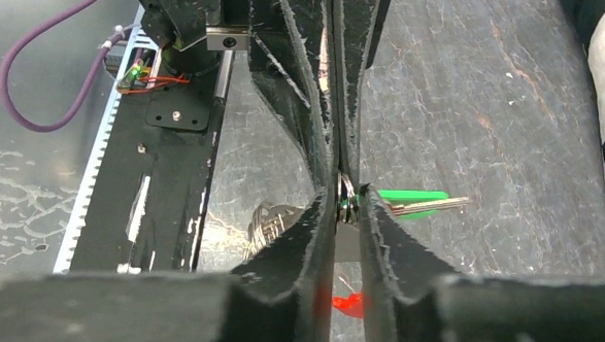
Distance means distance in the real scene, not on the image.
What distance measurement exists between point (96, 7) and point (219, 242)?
349 millimetres

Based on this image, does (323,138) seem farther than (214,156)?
No

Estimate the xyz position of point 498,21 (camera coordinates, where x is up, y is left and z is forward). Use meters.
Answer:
(0.228, -0.298, 0.637)

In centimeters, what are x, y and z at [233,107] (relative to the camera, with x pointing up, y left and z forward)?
(7.7, 8.2, 54.7)

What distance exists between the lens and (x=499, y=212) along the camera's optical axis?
517 mm

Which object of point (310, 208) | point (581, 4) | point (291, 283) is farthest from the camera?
point (581, 4)

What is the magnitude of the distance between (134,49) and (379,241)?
54.8cm

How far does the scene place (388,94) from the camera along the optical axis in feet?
1.873

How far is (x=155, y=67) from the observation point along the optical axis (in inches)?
21.96

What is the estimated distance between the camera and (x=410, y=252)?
0.288ft

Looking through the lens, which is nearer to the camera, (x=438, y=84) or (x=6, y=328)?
(x=6, y=328)

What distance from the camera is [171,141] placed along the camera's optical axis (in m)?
0.520

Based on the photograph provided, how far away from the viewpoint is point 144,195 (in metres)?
0.494

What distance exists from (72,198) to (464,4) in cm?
58.1

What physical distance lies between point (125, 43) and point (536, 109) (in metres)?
0.547

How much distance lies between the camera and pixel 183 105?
531 mm

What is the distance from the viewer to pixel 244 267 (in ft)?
0.278

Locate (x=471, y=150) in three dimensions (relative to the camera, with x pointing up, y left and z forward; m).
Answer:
(0.025, -0.216, 0.548)

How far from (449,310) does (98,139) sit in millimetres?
539

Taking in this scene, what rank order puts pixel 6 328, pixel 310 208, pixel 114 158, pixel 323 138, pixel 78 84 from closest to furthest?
pixel 6 328
pixel 310 208
pixel 323 138
pixel 114 158
pixel 78 84

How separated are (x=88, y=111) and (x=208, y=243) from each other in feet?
0.684

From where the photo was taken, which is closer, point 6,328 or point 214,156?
point 6,328

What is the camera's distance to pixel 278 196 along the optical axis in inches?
20.00
